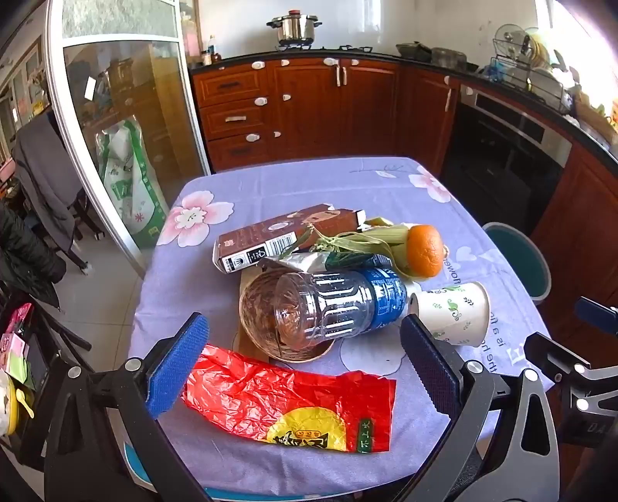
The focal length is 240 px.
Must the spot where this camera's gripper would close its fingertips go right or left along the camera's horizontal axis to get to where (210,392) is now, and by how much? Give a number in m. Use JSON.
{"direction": "left", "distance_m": 0.078}

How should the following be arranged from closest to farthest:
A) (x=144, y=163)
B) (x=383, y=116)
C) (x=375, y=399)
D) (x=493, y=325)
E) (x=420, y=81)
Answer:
(x=375, y=399), (x=493, y=325), (x=144, y=163), (x=420, y=81), (x=383, y=116)

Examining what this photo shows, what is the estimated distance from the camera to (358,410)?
181 mm

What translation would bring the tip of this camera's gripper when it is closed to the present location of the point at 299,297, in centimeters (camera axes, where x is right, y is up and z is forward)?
(-0.1, -0.1, 4.9)

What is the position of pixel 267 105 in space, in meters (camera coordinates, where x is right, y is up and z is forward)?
(-0.198, 0.834, 1.165)

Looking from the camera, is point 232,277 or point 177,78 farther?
point 177,78

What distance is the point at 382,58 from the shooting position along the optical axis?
3.245 ft

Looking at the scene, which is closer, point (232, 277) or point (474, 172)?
point (232, 277)

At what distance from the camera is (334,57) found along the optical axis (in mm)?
985

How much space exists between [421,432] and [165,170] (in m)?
1.264

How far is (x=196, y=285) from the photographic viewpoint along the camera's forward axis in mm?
302

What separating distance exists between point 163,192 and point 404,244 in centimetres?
118.9

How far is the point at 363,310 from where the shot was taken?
194 millimetres

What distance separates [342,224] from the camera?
28.5 centimetres

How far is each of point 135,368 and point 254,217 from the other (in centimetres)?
35.1

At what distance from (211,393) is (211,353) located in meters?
0.037

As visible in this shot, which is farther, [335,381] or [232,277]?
[232,277]

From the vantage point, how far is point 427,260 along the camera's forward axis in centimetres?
22.4

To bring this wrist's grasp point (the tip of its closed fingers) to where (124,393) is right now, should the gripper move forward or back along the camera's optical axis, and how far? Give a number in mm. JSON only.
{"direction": "back", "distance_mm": 82}

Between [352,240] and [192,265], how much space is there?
232 millimetres

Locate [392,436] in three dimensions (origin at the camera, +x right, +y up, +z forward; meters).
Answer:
(0.087, -0.177, 0.163)

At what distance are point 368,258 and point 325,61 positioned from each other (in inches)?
51.73

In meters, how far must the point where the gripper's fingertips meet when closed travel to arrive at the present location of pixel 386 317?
0.116

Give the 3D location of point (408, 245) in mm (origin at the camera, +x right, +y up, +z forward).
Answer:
(115, 7, 238)

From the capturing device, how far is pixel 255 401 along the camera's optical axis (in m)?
0.184

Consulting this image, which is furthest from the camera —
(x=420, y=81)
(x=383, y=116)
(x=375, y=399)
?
(x=383, y=116)

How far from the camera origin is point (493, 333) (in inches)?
8.75
